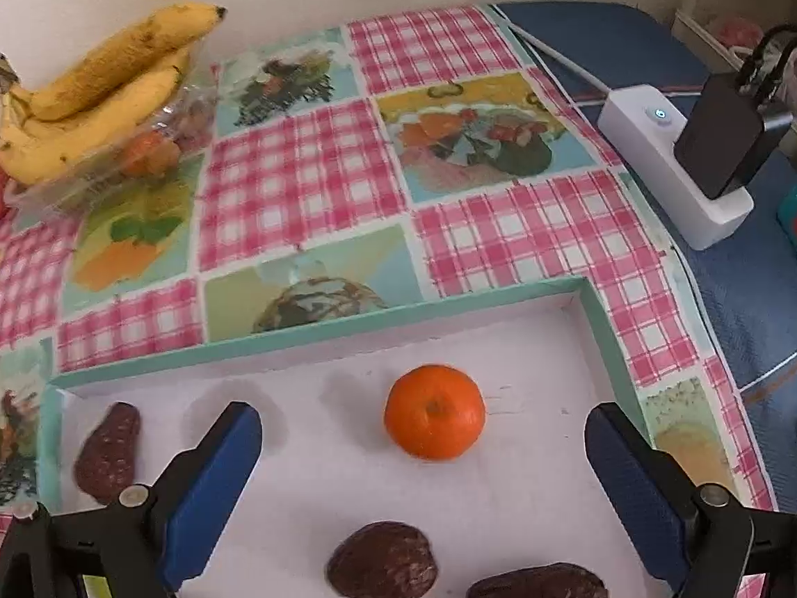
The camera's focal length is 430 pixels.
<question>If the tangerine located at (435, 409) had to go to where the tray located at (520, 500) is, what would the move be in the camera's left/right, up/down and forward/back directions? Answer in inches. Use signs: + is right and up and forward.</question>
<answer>[1.4, -1.8, 0.4]</answer>
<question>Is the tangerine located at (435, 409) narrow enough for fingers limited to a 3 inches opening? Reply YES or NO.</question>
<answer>YES.</answer>
